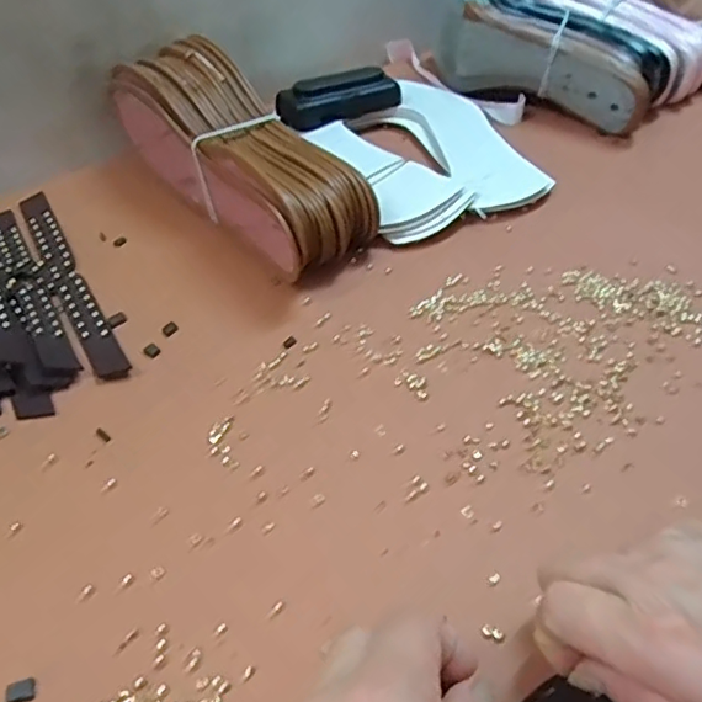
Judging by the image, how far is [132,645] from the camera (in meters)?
0.278

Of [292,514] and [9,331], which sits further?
[9,331]

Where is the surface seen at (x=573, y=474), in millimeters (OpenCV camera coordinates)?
(110, 61, 341)

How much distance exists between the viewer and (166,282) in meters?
0.456

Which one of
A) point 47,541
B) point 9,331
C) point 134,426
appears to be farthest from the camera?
point 9,331

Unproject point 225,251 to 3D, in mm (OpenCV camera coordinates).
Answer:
(-87, -69, 478)

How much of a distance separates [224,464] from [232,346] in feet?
0.296

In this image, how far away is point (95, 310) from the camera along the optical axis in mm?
429

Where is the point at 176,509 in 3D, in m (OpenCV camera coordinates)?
(-0.083, 0.075, 0.326)

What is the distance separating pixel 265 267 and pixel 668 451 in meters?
0.269

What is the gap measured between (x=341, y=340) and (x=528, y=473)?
0.445ft

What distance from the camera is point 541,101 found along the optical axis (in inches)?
24.50

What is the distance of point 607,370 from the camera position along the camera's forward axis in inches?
15.46

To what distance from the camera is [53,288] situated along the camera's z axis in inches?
17.33

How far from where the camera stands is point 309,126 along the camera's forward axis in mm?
587

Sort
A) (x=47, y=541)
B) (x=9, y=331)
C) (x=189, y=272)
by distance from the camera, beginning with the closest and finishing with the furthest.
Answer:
(x=47, y=541) → (x=9, y=331) → (x=189, y=272)

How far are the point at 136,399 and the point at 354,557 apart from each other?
15.3cm

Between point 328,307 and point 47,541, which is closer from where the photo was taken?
point 47,541

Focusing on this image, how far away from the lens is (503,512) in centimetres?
32.5

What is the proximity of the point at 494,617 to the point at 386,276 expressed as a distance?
23.8cm

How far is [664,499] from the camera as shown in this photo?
0.331m

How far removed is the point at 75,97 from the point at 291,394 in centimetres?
32.7

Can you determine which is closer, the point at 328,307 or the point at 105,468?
the point at 105,468
